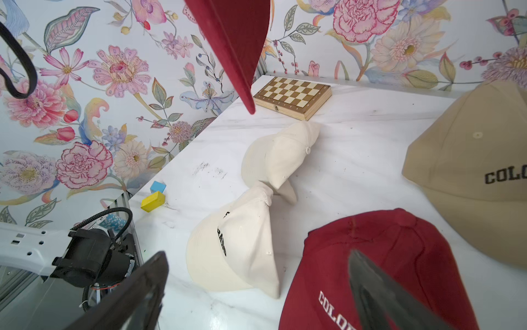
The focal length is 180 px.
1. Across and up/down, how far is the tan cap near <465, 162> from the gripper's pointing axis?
28 cm right and 3 cm down
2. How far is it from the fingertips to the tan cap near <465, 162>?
approx. 33 cm
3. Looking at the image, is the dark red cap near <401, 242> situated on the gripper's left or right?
right
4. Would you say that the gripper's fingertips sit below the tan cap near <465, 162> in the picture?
yes
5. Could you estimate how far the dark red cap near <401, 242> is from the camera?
approx. 17 cm
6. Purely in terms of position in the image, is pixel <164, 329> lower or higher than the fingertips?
lower
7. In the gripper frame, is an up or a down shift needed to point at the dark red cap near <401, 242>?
down
